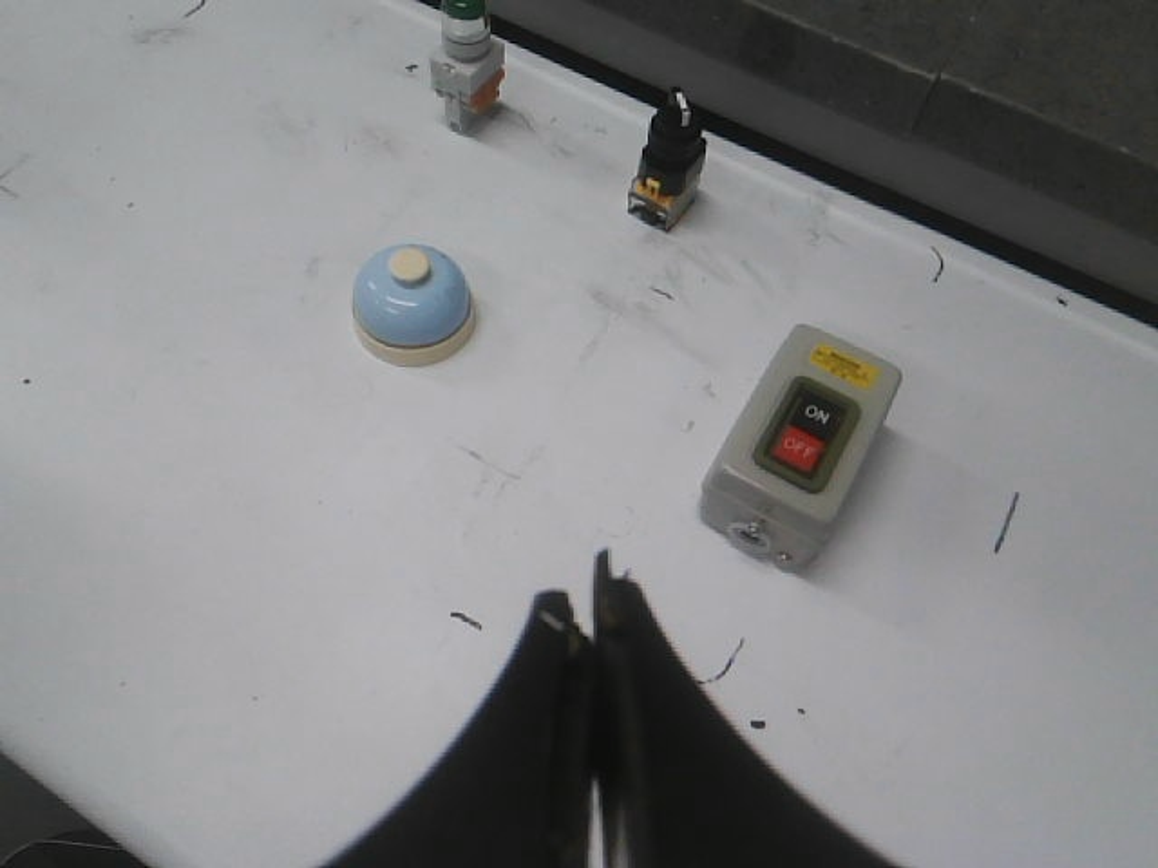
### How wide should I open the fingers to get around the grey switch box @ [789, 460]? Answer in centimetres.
About 5.4 cm.

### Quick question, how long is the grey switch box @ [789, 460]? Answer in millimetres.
About 107 mm.

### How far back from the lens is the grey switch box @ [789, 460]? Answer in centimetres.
About 37.8 cm.

